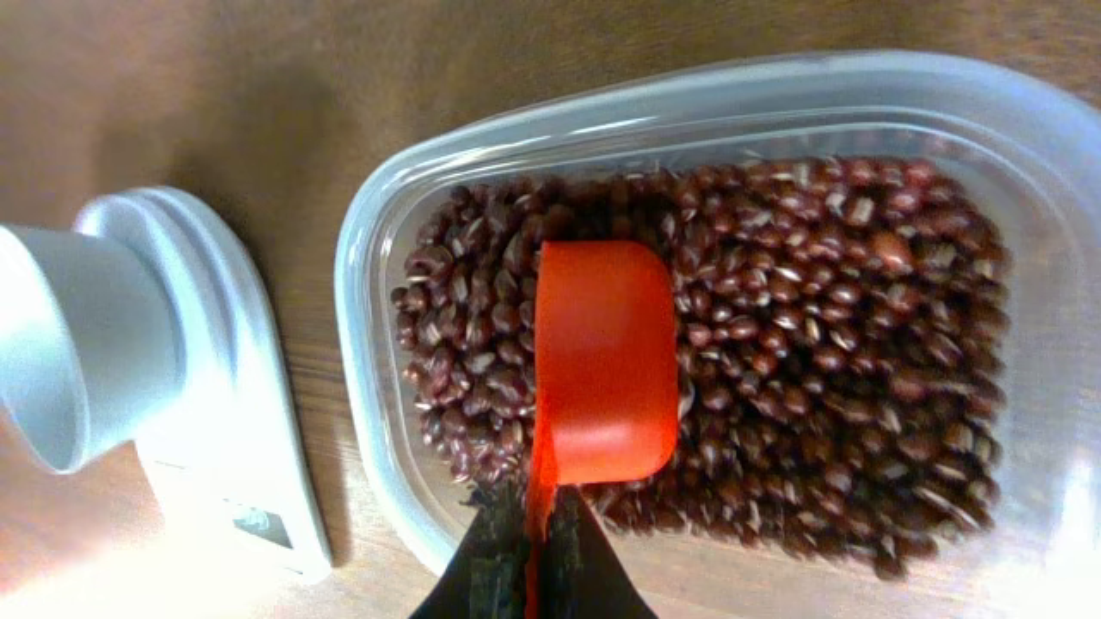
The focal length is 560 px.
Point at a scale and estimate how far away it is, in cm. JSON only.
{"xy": [219, 444], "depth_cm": 30.2}
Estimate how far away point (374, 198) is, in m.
0.14
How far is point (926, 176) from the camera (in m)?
0.10
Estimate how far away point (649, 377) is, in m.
0.10
